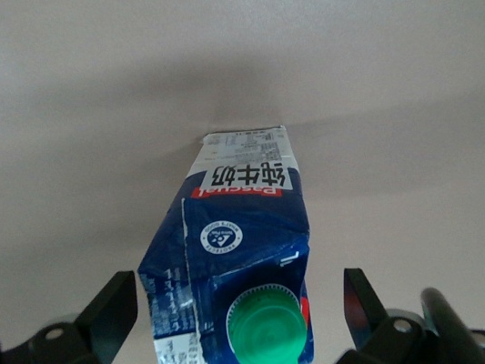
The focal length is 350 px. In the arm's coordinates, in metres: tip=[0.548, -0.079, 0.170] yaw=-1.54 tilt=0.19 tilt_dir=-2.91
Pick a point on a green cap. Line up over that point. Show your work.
Green cap: at (263, 329)
Where the gripper would land: (240, 275)
Gap right in the picture ≈ 0.009 m
Gap up in the picture ≈ 0.001 m
Picture right, in the arm's axes = (cos(yaw), sin(yaw)) = (cos(-1.54), sin(-1.54)) = (0.031, -1.000)
Picture up, in the arm's axes = (-sin(yaw), cos(yaw)) = (1.000, 0.031)
Move = gap right × picture right + gap up × picture up = 0.009 × (0.031, -1.000) + 0.001 × (1.000, 0.031) = (0.001, -0.009) m
Target = tip + move = (0.548, -0.079) + (0.001, -0.009) = (0.549, -0.088) m
Length of the move = √(0.001² + (-0.009)²) = 0.009 m
Lined up to begin with (within 0.02 m)? 0.009 < 0.02, so yes
